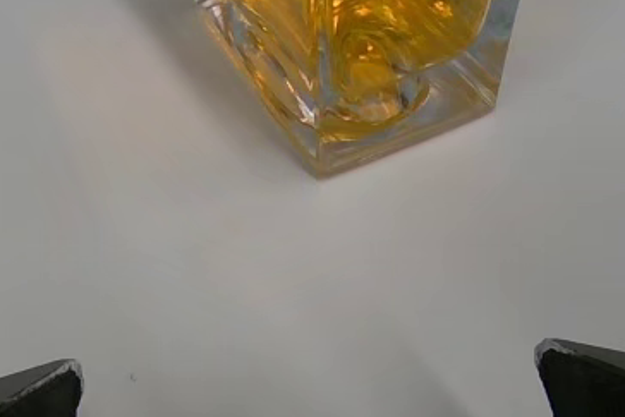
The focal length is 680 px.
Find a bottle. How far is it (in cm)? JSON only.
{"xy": [337, 57], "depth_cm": 14.5}
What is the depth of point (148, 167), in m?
0.171
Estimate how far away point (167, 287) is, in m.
0.149
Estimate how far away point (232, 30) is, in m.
0.181
